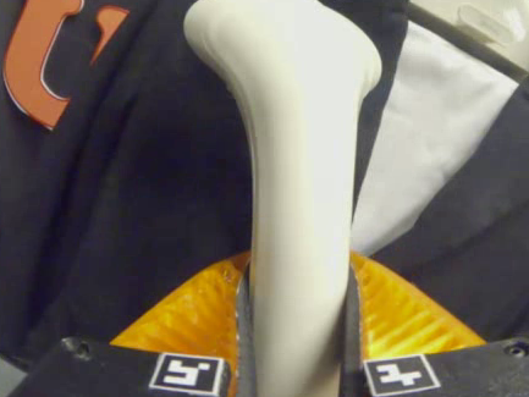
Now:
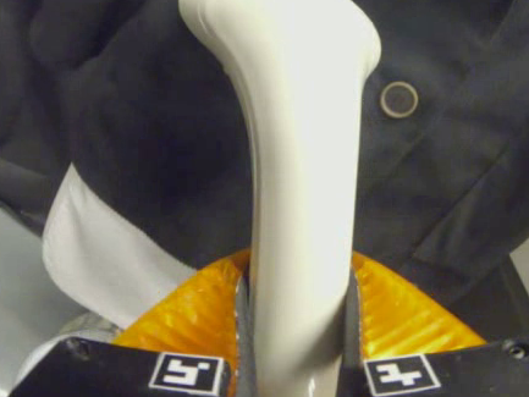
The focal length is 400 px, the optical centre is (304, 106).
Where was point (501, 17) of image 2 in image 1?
hidden
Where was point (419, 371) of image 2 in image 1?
on the gripper
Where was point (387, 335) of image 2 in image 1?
on the gripper
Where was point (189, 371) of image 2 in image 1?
on the gripper
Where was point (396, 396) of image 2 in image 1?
on the gripper
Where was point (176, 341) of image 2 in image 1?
on the gripper
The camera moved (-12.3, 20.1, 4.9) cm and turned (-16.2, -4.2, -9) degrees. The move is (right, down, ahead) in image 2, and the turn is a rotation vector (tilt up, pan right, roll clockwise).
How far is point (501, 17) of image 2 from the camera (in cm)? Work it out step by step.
Match in image 1: hidden, so can't triangulate
Depth by eye: about 21.9 cm
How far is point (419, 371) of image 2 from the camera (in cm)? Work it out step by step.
Match in image 1: it moves with the camera, so can't triangulate
Depth by eye: about 6.1 cm
